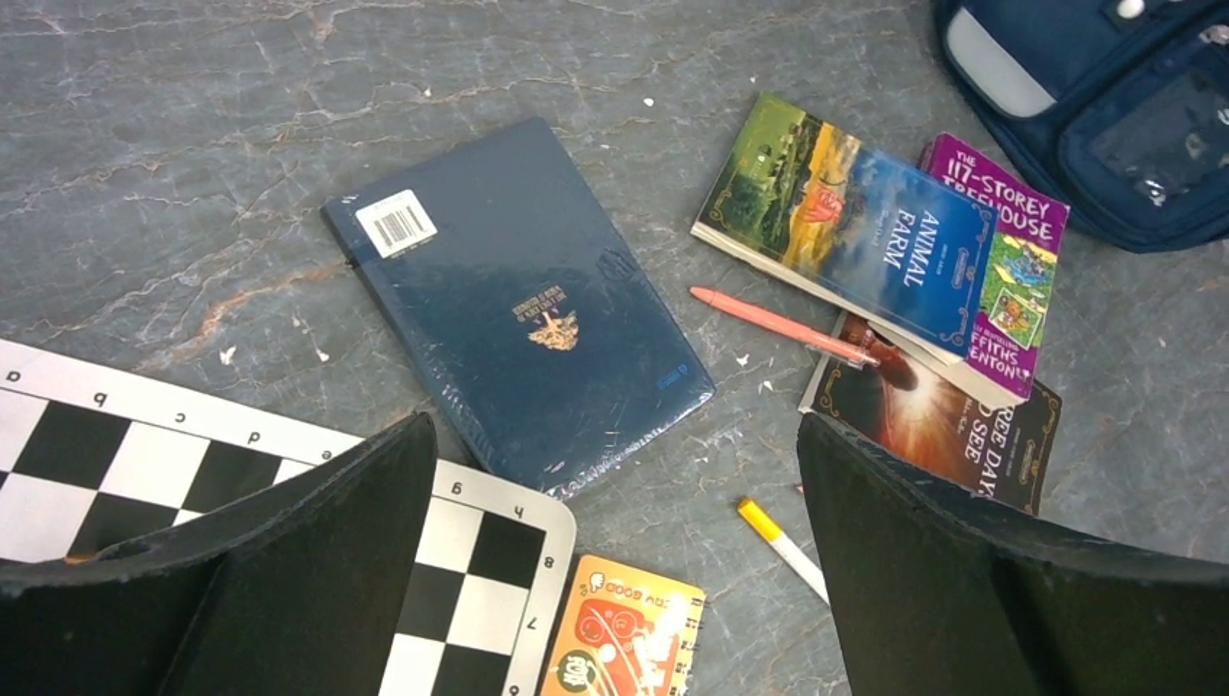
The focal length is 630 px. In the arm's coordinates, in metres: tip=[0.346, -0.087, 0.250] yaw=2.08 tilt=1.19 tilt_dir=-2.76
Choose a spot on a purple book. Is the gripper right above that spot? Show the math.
Purple book: pixel (1000, 366)
Going straight down, the gripper lands at: (502, 488)
Error right in the image ≈ 0.358 m
Error up in the image ≈ 0.092 m
Image right, in the arm's axes = (cos(yaw), sin(yaw)) = (cos(2.08), sin(2.08)) = (-0.487, 0.873)
Image up, in the arm's axes = (-sin(yaw), cos(yaw)) = (-0.873, -0.487)
Move = error right × image right + error up × image up = 0.358 × (-0.487, 0.873) + 0.092 × (-0.873, -0.487) = (-0.255, 0.268) m
New position = tip + move = (0.346, -0.087) + (-0.255, 0.268) = (0.091, 0.181) m
Distance to move = √((-0.255)² + 0.268²) = 0.370 m
Lined up (within 0.02 m)? 0.370 ≥ 0.02, so no
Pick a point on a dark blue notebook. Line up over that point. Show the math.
Dark blue notebook: pixel (552, 355)
Going straight down, the gripper lands at: (502, 488)
Error right in the image ≈ 0.025 m
Error up in the image ≈ 0.078 m
Image right, in the arm's axes = (cos(yaw), sin(yaw)) = (cos(2.08), sin(2.08)) = (-0.487, 0.873)
Image up, in the arm's axes = (-sin(yaw), cos(yaw)) = (-0.873, -0.487)
Move = error right × image right + error up × image up = 0.025 × (-0.487, 0.873) + 0.078 × (-0.873, -0.487) = (-0.080, -0.016) m
New position = tip + move = (0.346, -0.087) + (-0.080, -0.016) = (0.266, -0.103) m
Distance to move = √((-0.080)² + (-0.016)²) = 0.082 m
Already lined up (within 0.02 m)? 0.082 ≥ 0.02, so no
